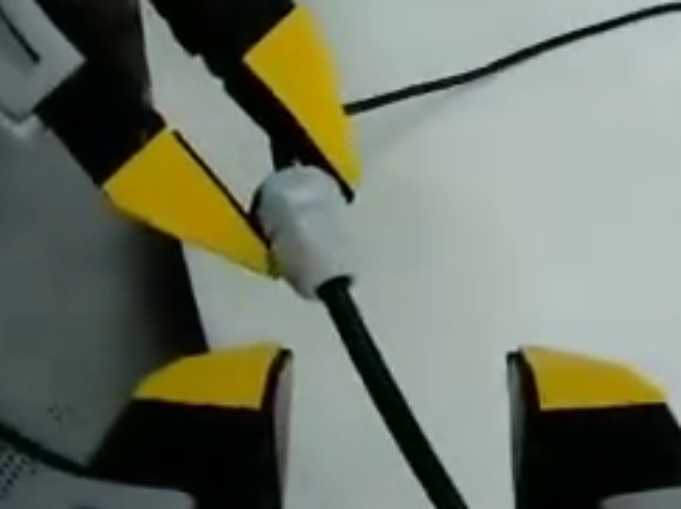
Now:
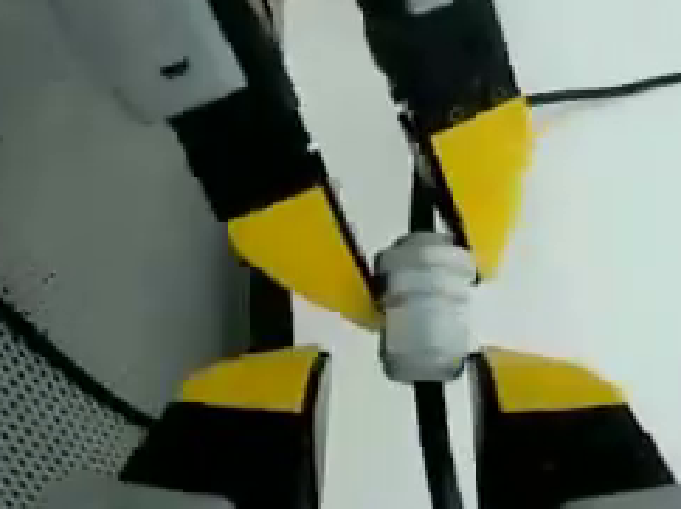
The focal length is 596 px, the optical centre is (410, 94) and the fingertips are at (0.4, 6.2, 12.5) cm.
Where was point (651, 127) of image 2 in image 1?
[533, 95]
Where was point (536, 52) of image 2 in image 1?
[392, 63]
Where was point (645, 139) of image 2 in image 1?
[530, 106]
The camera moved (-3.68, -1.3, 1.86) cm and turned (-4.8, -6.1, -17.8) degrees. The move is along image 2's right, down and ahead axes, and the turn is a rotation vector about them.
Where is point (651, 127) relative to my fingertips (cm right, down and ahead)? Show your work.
Same point in image 1: (533, 95)
Lens distortion: too large to triangulate
Depth by eye ≈ 32.8 cm
Right of the camera ≈ 14.1 cm
Down from the camera ≈ 1.9 cm
From the fingertips = (right, down, depth) - fingertips = (14.1, 1.9, 32.8) - (0.4, 6.2, 12.5) = (13.7, -4.3, 20.3) cm
Would closing now pinch that exact spot? no
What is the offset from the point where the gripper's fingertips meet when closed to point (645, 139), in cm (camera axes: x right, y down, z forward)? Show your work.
Same point in image 1: (530, 106)
Lens distortion: too large to triangulate
Depth by eye ≈ 32.1 cm
Right of the camera ≈ 13.4 cm
Down from the camera ≈ 2.5 cm
From the fingertips = (right, down, depth) - fingertips = (13.4, 2.5, 32.1) - (0.4, 6.2, 12.5) = (13.0, -3.7, 19.6) cm
Would closing now pinch that exact spot? no
